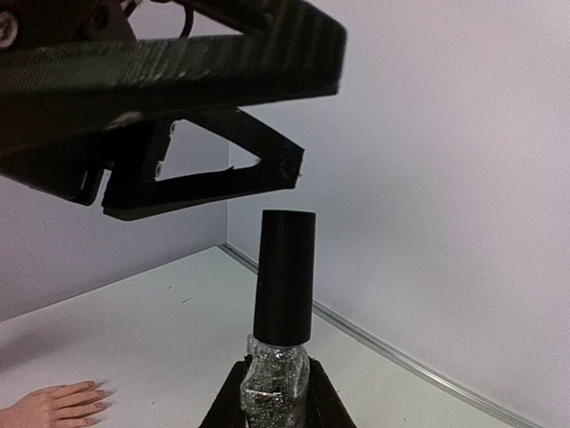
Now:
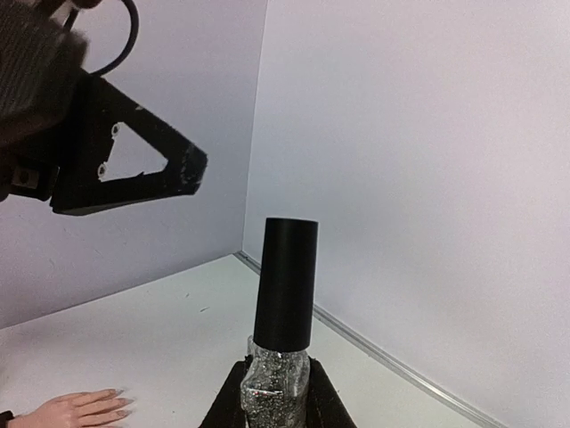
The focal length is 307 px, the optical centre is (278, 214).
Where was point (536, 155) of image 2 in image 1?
[519, 119]
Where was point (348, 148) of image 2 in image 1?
[326, 127]
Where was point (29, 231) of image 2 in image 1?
[11, 225]
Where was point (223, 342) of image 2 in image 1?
[206, 332]
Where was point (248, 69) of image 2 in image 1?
hidden
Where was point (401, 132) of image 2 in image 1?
[377, 106]
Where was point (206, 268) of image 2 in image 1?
[190, 260]
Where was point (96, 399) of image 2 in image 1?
[75, 392]
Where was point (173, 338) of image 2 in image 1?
[155, 329]
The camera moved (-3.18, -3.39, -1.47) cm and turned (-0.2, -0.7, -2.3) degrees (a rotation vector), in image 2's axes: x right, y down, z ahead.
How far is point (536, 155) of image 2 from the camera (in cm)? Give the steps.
Same point in image 1: (519, 119)
Lens distortion: too large to triangulate
Depth ~ 33.3 cm
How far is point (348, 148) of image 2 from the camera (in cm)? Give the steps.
Same point in image 1: (326, 127)
Lens distortion: small
Without the rotation = (326, 127) rotated by (0.2, 0.7, 2.3) degrees = (333, 128)
Parallax in y = 128 - 148 = -20 px
Pixels from centre = 128 - 214 = -86 px
Depth = (focal length * move down - pixels from centre * move ahead) / parallax = (307 * (-3.39) - (-86) * (-1.47)) / (-20) = (-1040.73 - 126.42) / (-20) = -1167.15 / (-20) = 58.4 cm
